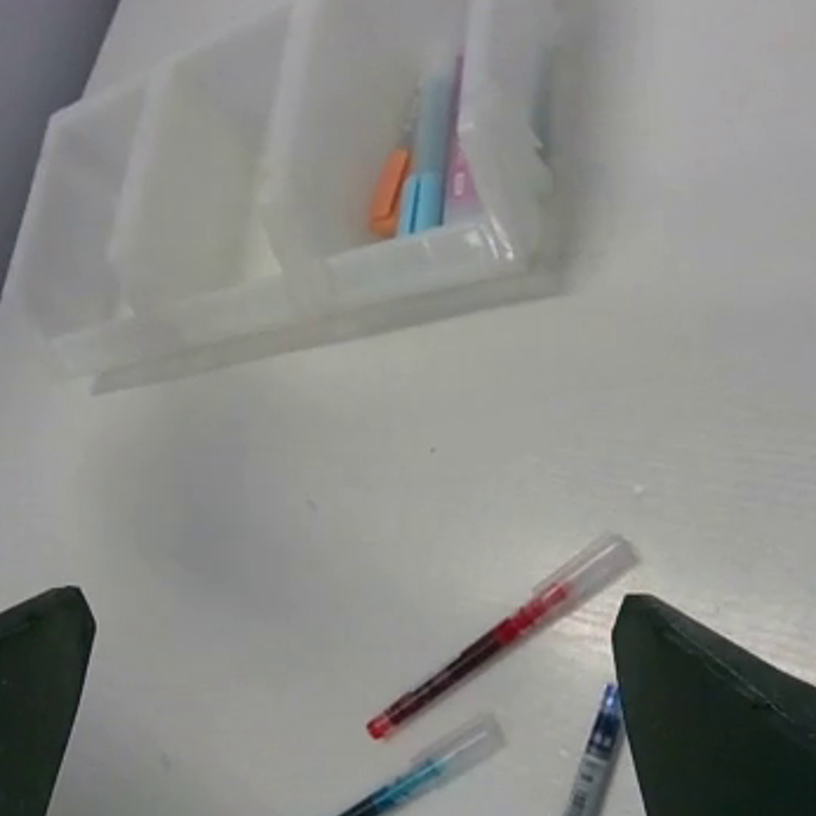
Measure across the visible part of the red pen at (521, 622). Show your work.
Actual size ≈ 14.1 cm
Opposite edges: (371, 735), (627, 543)
Size in pixels = sqrt((627 - 371)^2 + (735 - 543)^2) = 320 px
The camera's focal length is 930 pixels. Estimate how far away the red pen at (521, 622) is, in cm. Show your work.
Depth = focal length * actual size / size in pixels = 930 * 14.1 / 320 = 41.0 cm
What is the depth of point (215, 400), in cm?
56.2
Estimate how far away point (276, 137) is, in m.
0.467
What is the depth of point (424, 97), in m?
0.511
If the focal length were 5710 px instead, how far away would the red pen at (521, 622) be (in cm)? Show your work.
Depth = focal length * actual size / size in pixels = 5710 * 14.1 / 320 = 251.6 cm
